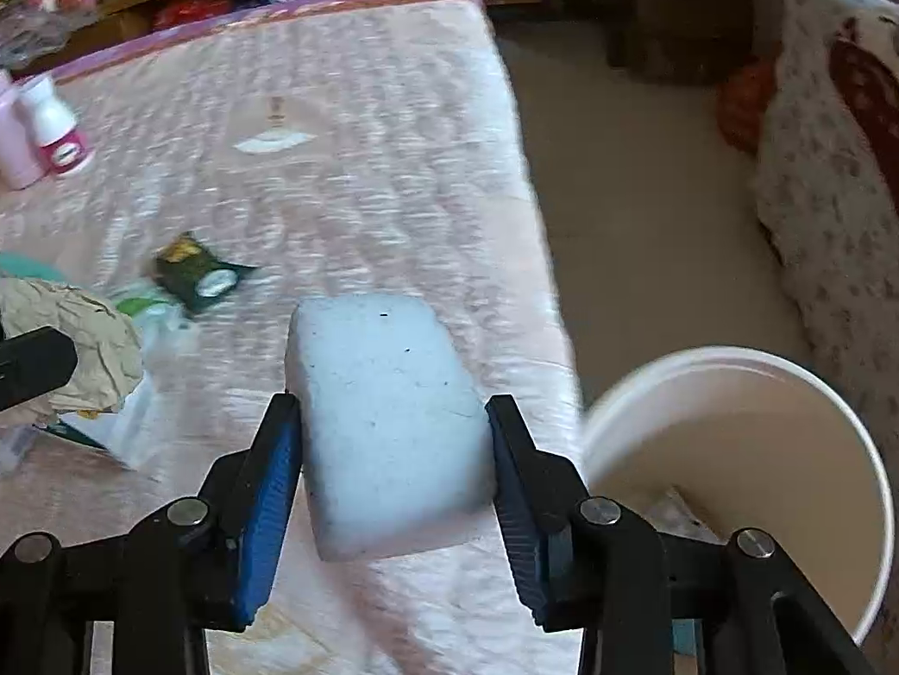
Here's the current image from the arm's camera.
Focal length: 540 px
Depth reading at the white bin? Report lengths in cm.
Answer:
Roughly 35.5 cm.
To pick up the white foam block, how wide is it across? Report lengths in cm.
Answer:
Roughly 3.8 cm.
